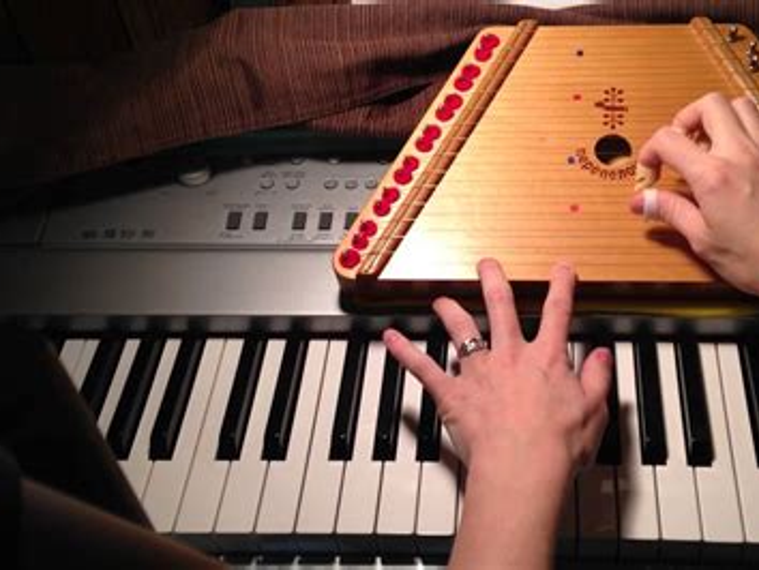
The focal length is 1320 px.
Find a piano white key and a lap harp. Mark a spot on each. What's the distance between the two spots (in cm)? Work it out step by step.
Piano white key: at (633, 468), depth ≈ 85.4 cm
Lap harp: at (577, 163), depth ≈ 91.5 cm
Difference across the image ≈ 20.5 cm
Depth difference = 91.5 − 85.4 = 6.1 cm
Distance = √(difference across the image² + depth difference²) = √(20.5² + 6.1²) = 21.4 cm
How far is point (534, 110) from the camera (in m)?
0.938
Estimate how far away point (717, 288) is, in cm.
86.8
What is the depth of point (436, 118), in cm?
93.5
